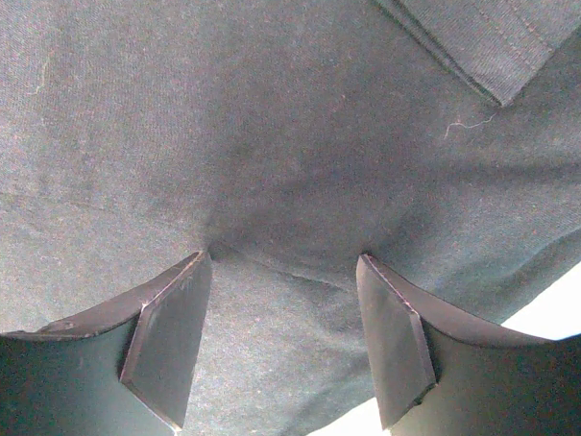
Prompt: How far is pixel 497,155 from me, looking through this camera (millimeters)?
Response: 134 millimeters.

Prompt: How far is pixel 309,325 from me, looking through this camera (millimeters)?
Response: 175 millimeters.

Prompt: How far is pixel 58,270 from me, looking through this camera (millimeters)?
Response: 165 millimeters.

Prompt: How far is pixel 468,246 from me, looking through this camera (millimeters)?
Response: 148 millimeters.

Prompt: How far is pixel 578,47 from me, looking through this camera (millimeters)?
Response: 117 millimeters.

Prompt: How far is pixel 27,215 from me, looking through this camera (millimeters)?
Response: 152 millimeters.

